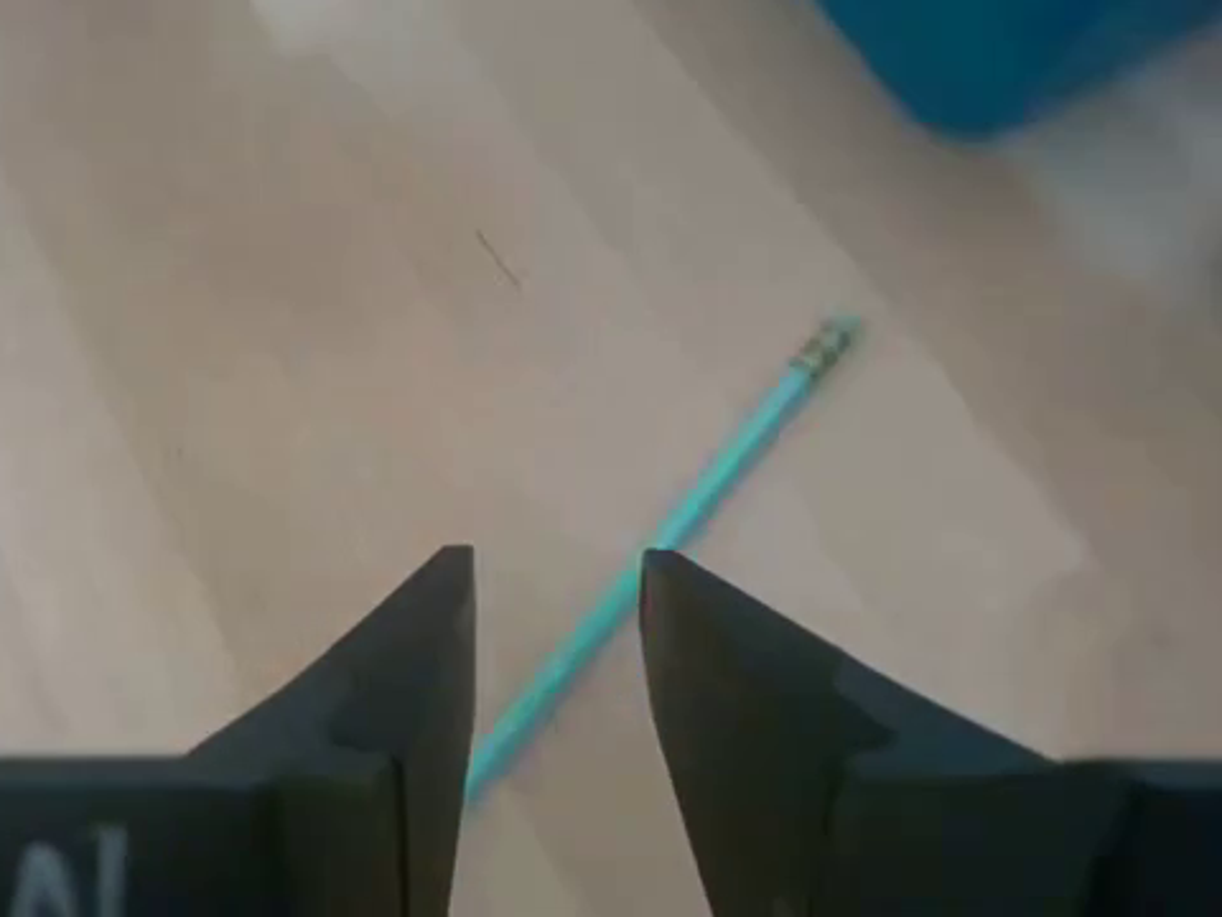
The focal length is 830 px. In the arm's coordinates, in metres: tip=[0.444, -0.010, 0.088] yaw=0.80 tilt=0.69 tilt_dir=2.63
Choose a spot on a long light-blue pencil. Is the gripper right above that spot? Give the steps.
Long light-blue pencil: at (512, 729)
Going straight down, the gripper lands at: (615, 643)
Error right in the picture ~ -0.024 m
Error up in the picture ~ -0.019 m
Picture right, in the arm's axes = (cos(yaw), sin(yaw)) = (cos(0.80), sin(0.80)) = (0.697, 0.717)
Picture up, in the arm's axes = (-sin(yaw), cos(yaw)) = (-0.717, 0.697)
Move = error right * picture right + error up * picture up = -0.024 * (0.697, 0.717) + (-0.019) * (-0.717, 0.697) = (-0.003, -0.030) m
New position = tip + move = (0.444, -0.010) + (-0.003, -0.030) = (0.441, -0.040) m
Length of the move = sqrt((-0.003)**2 + (-0.030)**2) = 0.030 m
Lined up (within 0.02 m)? 0.030 >= 0.02, so no
